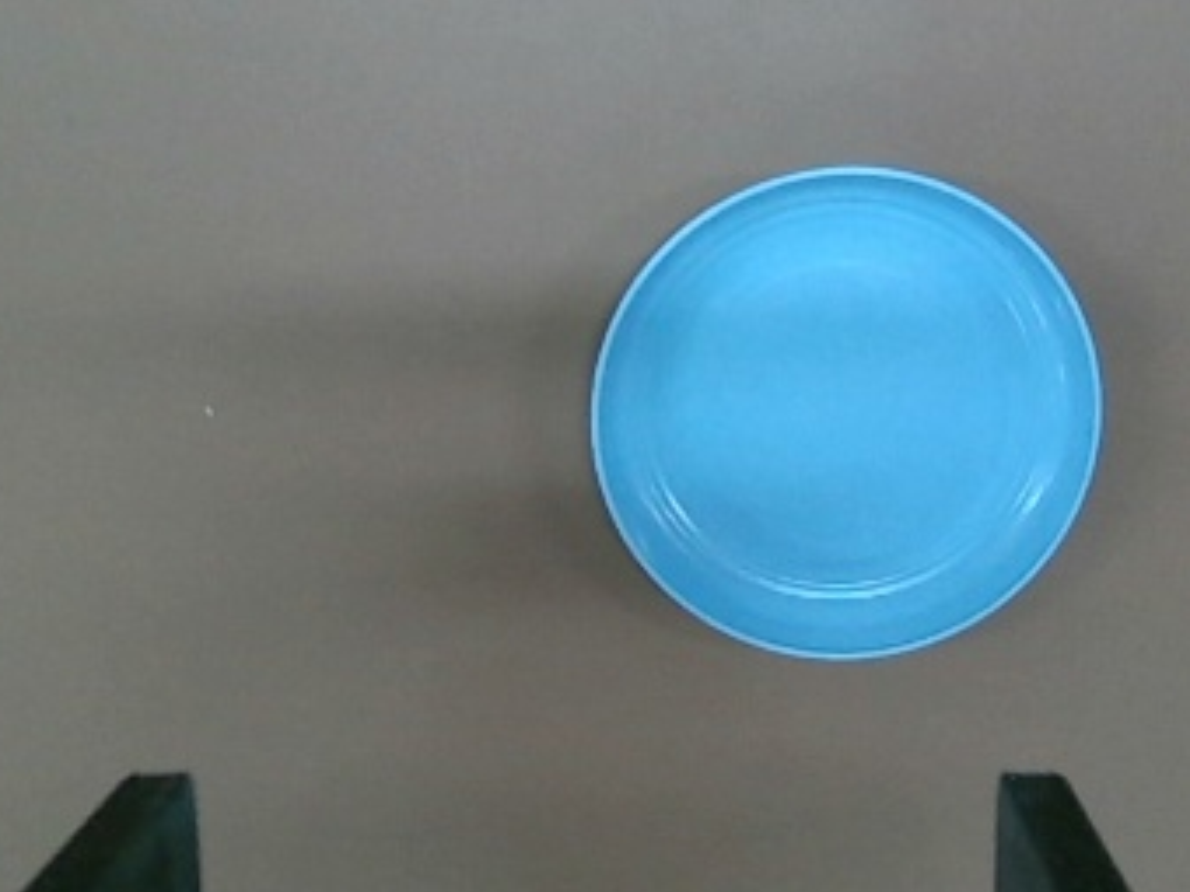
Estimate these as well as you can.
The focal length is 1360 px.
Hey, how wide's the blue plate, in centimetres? 19.6 cm
